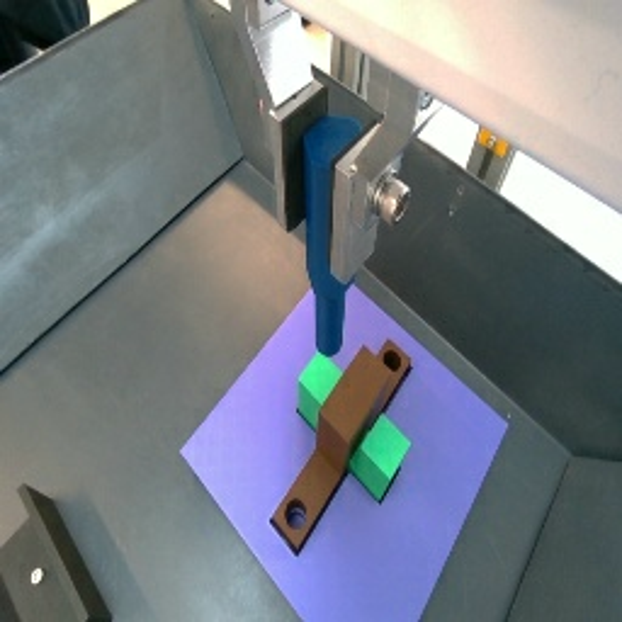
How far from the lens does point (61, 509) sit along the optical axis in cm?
39.2

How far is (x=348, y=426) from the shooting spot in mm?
292

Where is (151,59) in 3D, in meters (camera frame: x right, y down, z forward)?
(-0.215, -0.267, 0.531)

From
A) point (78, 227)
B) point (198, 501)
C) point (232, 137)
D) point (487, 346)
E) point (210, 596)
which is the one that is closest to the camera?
point (210, 596)

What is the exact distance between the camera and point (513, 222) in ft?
1.23

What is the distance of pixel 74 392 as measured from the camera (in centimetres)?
44.4

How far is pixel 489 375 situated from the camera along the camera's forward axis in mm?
450

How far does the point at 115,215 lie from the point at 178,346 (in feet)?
0.56

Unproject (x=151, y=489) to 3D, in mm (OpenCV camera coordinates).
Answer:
(-162, 143, 400)

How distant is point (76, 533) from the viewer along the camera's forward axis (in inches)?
15.05

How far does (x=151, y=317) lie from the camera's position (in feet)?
1.60

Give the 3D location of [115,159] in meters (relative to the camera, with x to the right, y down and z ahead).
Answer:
(-0.256, -0.155, 0.511)

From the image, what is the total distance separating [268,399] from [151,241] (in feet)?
0.91

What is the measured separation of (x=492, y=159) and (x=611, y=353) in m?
0.30

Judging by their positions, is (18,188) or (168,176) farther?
(168,176)

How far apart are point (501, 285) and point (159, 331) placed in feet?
1.33

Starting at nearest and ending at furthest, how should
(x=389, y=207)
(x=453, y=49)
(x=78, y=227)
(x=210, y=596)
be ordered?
(x=453, y=49) < (x=389, y=207) < (x=210, y=596) < (x=78, y=227)

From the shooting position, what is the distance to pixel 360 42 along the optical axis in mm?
79

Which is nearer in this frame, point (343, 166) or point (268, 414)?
point (343, 166)

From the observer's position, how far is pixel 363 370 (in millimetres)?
312

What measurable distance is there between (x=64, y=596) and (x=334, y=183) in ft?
1.33

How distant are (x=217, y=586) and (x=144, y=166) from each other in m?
0.41

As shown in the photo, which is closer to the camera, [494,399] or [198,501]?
[198,501]
